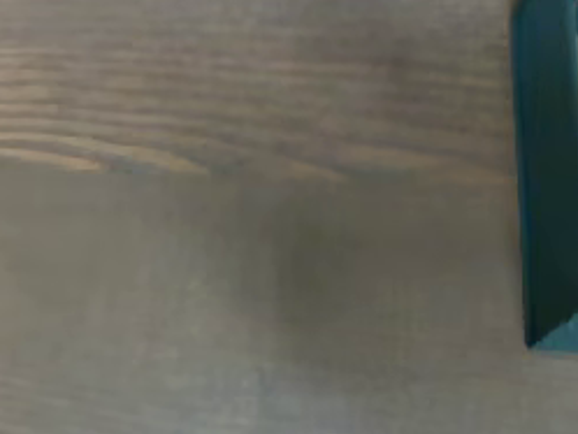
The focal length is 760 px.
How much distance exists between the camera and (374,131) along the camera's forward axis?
0.418 m

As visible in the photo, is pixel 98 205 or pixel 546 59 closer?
pixel 546 59

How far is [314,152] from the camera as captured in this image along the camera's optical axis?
41.5 cm

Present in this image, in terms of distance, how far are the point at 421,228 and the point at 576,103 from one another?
9.8cm

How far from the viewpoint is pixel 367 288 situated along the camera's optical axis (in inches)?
15.23

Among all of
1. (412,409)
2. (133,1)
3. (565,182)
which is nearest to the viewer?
(565,182)

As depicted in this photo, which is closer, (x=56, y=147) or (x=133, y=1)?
(x=56, y=147)

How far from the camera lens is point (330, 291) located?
0.387 meters

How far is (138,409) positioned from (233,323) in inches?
2.55

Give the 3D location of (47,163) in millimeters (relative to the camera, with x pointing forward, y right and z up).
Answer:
(420, -139, 31)

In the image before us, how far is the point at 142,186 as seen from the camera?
413mm

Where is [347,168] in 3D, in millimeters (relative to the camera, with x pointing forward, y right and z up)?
(411, 28, 25)

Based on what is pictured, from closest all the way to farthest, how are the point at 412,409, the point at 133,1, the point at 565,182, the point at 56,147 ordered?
the point at 565,182
the point at 412,409
the point at 56,147
the point at 133,1

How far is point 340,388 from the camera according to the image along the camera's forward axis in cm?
37.0

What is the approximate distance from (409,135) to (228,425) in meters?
0.177

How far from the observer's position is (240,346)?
379 mm

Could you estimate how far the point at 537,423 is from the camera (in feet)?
1.187

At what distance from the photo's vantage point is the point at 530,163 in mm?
385

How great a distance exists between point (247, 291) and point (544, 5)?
19.0 cm

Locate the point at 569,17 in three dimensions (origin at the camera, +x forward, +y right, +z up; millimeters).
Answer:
(339, 111, 81)

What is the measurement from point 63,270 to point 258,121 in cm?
13.5

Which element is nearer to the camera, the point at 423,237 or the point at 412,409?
the point at 412,409

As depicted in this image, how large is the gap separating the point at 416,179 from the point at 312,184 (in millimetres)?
52
